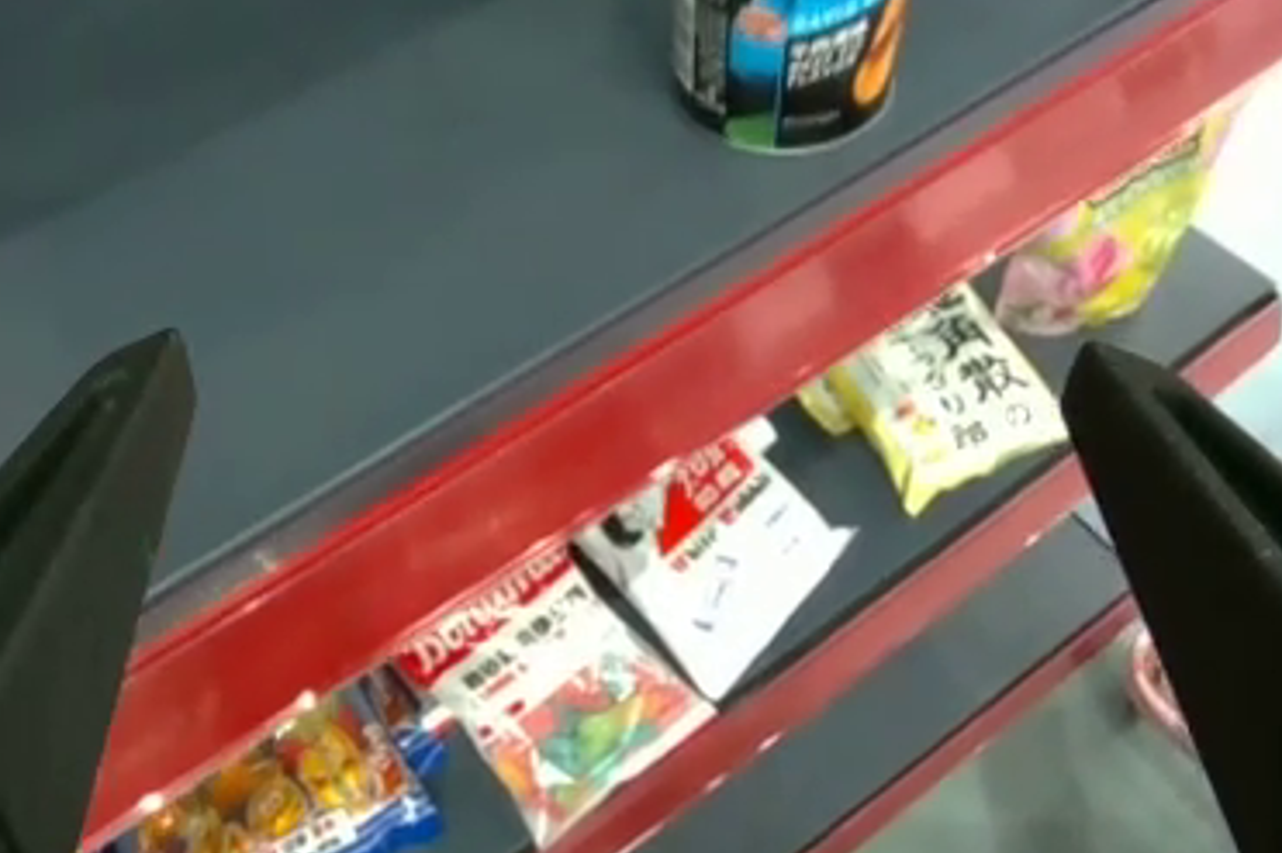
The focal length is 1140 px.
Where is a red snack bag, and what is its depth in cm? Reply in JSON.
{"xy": [571, 706], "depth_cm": 65.3}
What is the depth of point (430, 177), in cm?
34.1
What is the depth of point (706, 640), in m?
0.675
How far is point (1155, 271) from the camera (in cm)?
77.7
